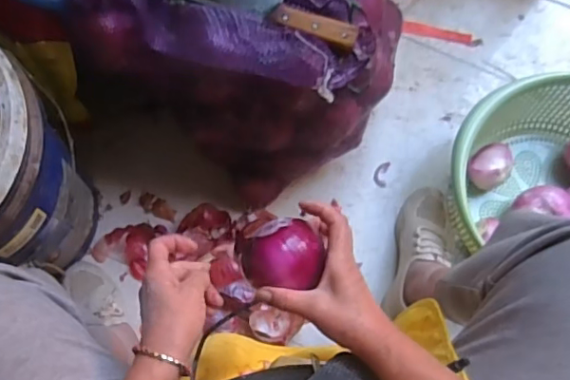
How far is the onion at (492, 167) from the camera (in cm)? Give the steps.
Endpoints: (490, 143), (490, 191)
Physical size ≈ 8.1 cm
Size in the image = 191 − 143 = 48 px
Focal length ≈ 540 px
Depth = focal length × physical size / size in the image = 540 × 8.1 / 48 = 91.1 cm
